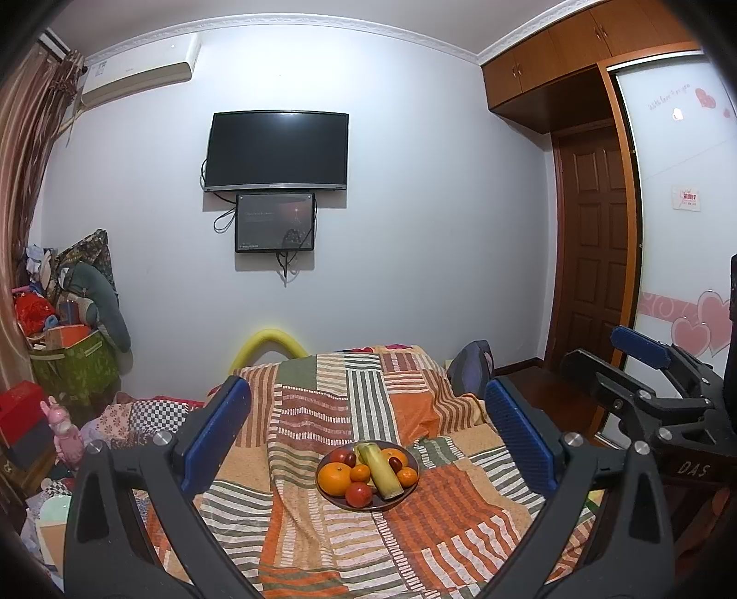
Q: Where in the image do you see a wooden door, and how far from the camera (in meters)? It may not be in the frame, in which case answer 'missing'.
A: (594, 257), 1.61 meters
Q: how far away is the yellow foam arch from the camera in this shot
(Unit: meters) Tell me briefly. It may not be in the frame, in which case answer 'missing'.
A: Estimated at 1.43 meters.
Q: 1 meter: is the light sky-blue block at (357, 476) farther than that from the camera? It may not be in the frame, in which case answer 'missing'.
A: missing
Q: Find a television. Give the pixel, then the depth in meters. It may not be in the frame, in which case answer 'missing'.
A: (276, 151), 1.22 meters
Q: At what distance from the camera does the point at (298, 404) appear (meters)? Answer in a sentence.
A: I'd say 0.63 meters.
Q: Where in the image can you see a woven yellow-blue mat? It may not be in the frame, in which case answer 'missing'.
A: missing
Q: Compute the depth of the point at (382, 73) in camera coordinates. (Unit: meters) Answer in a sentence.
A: It's roughly 1.35 meters from the lens.
